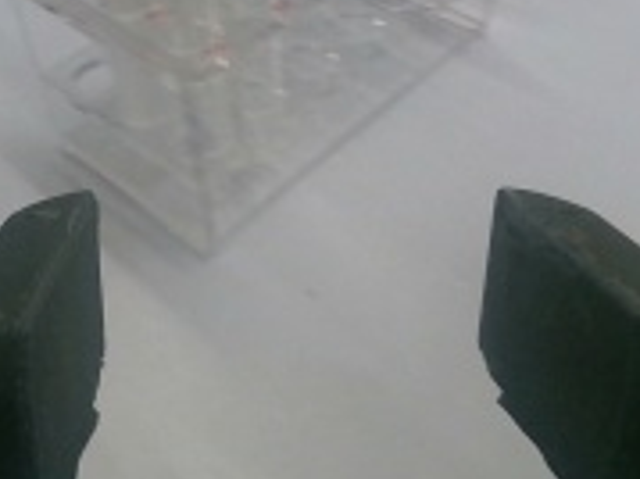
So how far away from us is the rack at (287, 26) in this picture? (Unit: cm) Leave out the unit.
21.6

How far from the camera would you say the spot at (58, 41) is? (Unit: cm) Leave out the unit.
31.9

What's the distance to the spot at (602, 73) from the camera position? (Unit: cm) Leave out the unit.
30.2

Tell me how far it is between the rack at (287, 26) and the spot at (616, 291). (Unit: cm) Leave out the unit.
15.4

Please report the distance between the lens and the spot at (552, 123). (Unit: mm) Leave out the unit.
286

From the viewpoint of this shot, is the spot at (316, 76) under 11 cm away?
no

